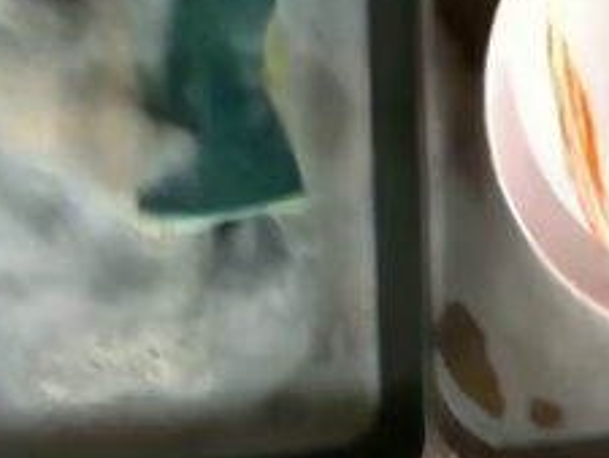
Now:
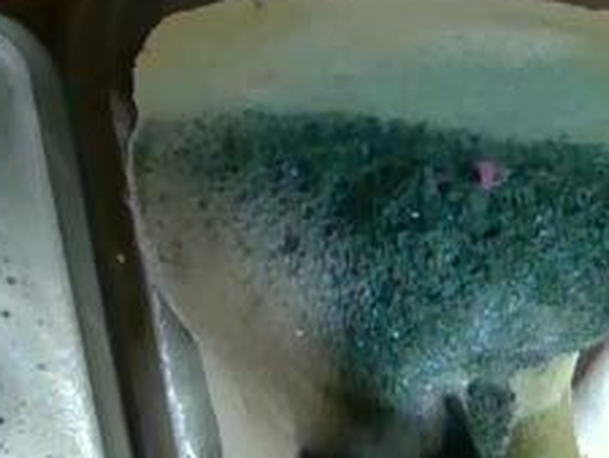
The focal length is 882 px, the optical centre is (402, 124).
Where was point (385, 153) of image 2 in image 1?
moved
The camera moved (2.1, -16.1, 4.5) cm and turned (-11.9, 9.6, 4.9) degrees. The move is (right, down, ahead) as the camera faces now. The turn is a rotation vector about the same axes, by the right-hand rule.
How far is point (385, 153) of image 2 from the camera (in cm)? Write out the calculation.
Match in image 1: it moved, so can't triangulate
Estimated depth ≈ 8.6 cm
